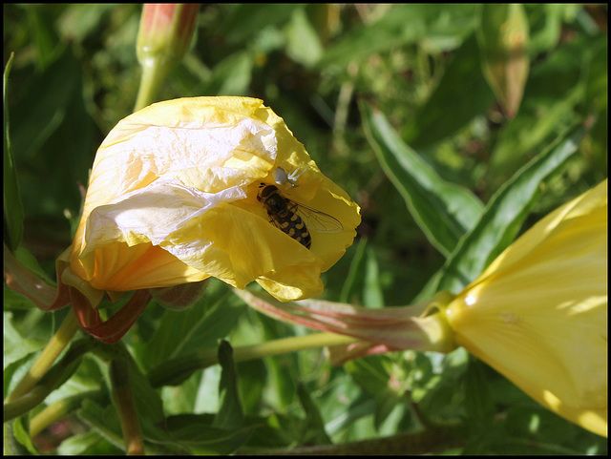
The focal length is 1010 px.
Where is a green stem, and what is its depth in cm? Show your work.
Position in the image: (241, 354)
Edges: (149, 375), (359, 339)
Apparent size = √((359 − 149)² + (375 − 339)²) = 213 px
Physical size ≈ 3.4 cm
Distance from the camera = focal length × physical size / apparent size = 1010 × 3.4 / 213 = 16.1 cm
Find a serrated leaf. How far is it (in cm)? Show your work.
Position in the image: (228, 391)
Edges: (225, 341), (230, 428)
Apparent size = √((230 − 225)² + (428 − 341)²) = 87 px
Physical size ≈ 1.3 cm
Distance from the camera = focal length × physical size / apparent size = 1010 × 1.3 / 87 = 15.1 cm
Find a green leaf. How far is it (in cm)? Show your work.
Position in the image: (505, 215)
Edges: (444, 289), (579, 125)
Apparent size = √((579 − 444)² + (289 − 125)²) = 212 px
Physical size ≈ 3.7 cm
Distance from the camera = focal length × physical size / apparent size = 1010 × 3.7 / 212 = 17.6 cm
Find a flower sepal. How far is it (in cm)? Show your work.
Position in the image: (366, 323)
Edges: (234, 291), (452, 335)
Apparent size = √((452 − 234)² + (335 − 291)²) = 222 px
Physical size ≈ 3.5 cm
Distance from the camera = focal length × physical size / apparent size = 1010 × 3.5 / 222 = 15.9 cm
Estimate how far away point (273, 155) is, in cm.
12.7
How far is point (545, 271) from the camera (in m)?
0.157
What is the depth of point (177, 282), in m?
0.132
